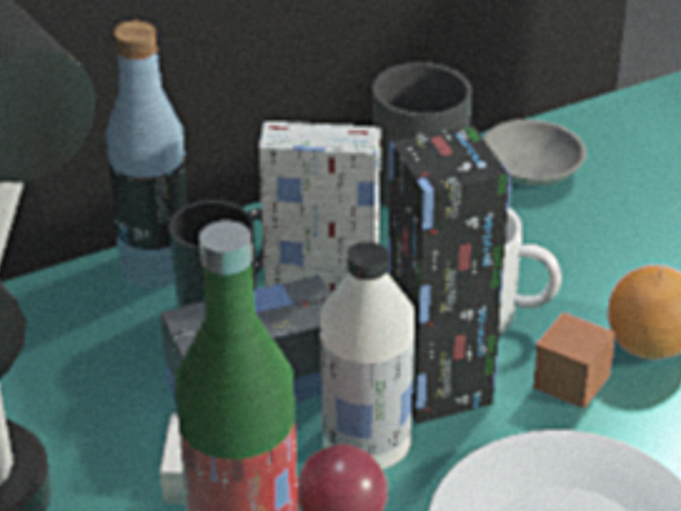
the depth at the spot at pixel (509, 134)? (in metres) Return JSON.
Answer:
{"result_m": 1.67}
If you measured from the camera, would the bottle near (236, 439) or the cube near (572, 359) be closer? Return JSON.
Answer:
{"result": "bottle"}
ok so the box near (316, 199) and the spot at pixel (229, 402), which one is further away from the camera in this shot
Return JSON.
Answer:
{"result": "box near (316, 199)"}
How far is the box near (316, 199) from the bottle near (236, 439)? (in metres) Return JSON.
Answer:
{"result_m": 0.33}
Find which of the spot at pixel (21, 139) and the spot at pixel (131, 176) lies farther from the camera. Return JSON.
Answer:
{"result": "spot at pixel (131, 176)"}
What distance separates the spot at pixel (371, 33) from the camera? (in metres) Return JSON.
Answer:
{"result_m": 2.00}
